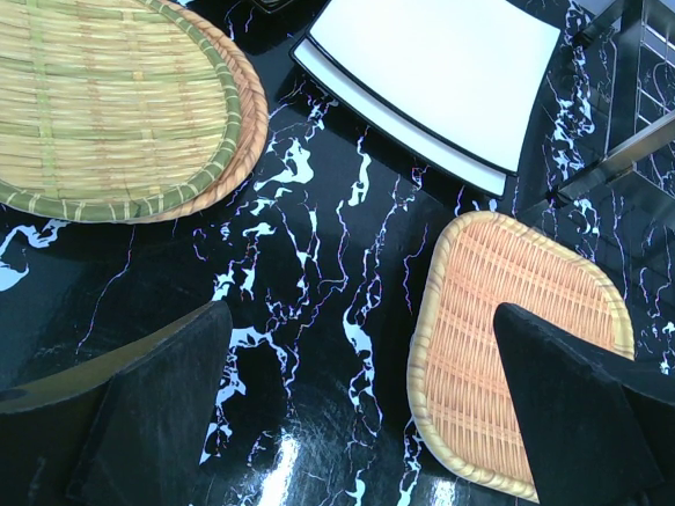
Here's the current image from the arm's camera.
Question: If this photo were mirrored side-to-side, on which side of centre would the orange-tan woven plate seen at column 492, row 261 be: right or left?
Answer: left

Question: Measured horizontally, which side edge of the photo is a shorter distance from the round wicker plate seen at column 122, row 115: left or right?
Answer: left

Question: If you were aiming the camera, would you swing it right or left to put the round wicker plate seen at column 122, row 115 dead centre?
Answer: left

